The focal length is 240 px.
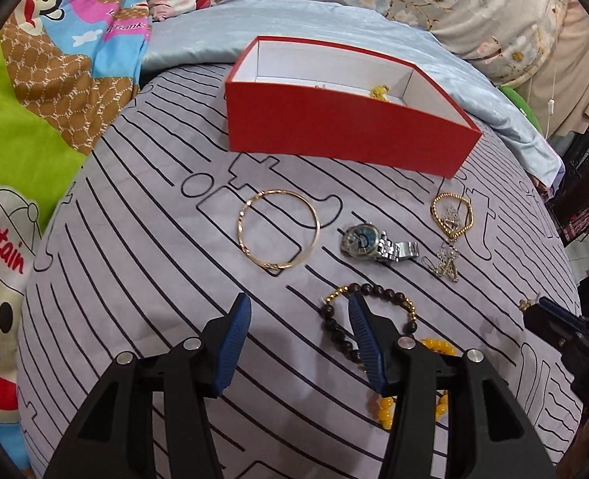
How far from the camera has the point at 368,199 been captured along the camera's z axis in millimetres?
182

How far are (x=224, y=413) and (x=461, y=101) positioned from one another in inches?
21.81

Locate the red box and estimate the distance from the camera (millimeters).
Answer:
(338, 123), 168 millimeters

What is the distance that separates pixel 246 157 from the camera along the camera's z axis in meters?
0.191

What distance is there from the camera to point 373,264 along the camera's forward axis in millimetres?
157

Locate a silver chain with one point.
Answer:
(448,263)

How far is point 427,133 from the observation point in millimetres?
167

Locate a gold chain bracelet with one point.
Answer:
[454,236]

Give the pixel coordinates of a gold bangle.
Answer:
(277, 267)

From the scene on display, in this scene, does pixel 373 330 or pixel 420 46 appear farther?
pixel 420 46

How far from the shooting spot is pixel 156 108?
0.222 m

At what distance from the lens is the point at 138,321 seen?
4.60 inches

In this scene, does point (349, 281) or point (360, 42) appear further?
point (360, 42)

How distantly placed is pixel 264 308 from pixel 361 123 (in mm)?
149

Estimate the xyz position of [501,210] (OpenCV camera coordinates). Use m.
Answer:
(0.243, -0.033, 0.205)

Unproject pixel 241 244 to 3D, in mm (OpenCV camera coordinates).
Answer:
(-34, 3, 151)

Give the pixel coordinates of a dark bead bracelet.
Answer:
[334, 324]

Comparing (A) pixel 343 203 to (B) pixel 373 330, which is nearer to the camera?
(B) pixel 373 330

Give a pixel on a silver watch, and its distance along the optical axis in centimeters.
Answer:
(361, 242), 15.1 centimeters

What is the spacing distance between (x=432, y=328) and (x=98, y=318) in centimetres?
22.0

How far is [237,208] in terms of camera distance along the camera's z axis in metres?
0.164

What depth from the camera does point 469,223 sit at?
18.8 cm

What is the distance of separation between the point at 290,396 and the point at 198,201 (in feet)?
0.460
